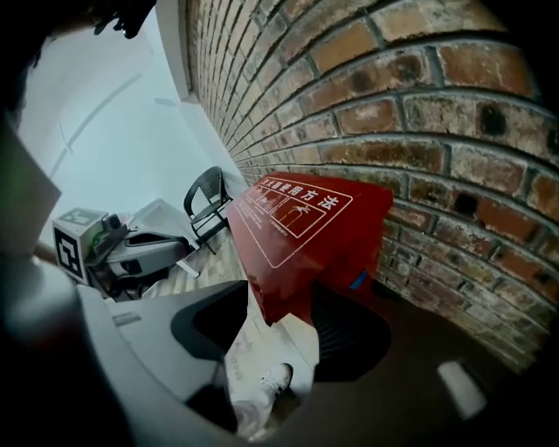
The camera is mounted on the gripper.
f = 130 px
**Question:** Does this frame include the box? Yes or no?
**Answer:** yes

